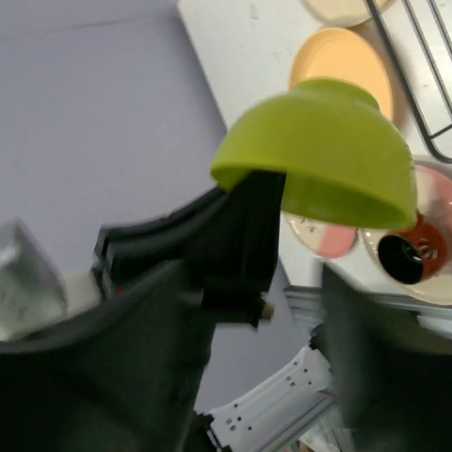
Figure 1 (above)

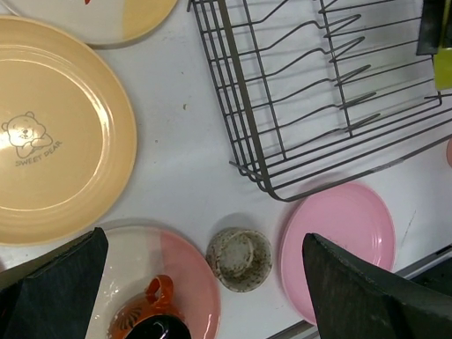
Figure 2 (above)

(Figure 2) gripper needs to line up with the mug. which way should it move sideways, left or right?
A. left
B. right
A
